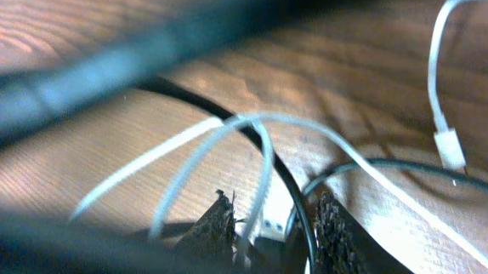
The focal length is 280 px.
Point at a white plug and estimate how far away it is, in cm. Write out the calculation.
Location: (446, 140)
Edge pixels: (443, 131), (456, 169)
Apparent size = √((456 − 443)² + (169 − 131)²) = 40 px
True size ≈ 1.9 cm
Depth = focal length × true size ÷ apparent size = 280 × 1.9 ÷ 40 = 13.3 cm
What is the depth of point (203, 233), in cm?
7.2
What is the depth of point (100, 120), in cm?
25.6
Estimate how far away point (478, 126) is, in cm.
12.6
